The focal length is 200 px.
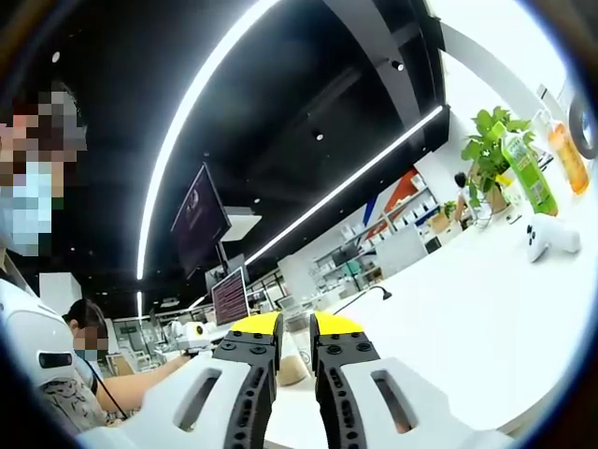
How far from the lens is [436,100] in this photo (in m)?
2.687

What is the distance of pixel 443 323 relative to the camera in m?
0.202

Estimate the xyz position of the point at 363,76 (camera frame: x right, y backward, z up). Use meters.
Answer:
(0.947, -2.096, 2.089)

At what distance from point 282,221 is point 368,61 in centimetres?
383.1

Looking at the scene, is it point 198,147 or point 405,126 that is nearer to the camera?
point 198,147

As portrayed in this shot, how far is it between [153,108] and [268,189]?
2.479 meters

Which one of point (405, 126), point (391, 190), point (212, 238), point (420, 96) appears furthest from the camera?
point (391, 190)

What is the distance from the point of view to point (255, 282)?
553.1 cm

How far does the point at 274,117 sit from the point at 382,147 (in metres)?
2.493

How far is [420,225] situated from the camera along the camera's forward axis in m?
4.271

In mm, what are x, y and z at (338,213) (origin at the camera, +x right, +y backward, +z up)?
(1175, -5478, 283)

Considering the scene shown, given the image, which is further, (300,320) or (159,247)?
(159,247)

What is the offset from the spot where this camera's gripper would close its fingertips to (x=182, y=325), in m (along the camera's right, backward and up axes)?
(-0.274, -0.225, -0.180)

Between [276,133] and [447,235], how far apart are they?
283.1 centimetres

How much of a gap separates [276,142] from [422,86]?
9.655 feet

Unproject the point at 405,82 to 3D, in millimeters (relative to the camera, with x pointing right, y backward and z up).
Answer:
(1725, -2188, 2251)

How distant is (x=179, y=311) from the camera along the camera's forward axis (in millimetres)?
4813

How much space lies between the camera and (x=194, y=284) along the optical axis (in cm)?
493.2

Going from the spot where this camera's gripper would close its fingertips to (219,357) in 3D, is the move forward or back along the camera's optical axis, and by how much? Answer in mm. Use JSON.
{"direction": "back", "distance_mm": 70}

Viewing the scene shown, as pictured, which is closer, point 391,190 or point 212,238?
point 212,238

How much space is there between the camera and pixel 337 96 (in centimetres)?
234.8

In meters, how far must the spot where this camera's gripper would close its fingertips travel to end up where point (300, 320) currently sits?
0.131

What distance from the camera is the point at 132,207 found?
7.613 feet

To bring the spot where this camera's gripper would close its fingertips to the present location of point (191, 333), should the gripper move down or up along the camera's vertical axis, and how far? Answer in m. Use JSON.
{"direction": "down", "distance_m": 0.189}

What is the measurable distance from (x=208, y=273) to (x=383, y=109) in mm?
3673

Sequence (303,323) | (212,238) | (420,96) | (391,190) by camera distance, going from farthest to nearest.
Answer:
(391,190)
(420,96)
(212,238)
(303,323)

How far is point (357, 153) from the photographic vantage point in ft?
11.881
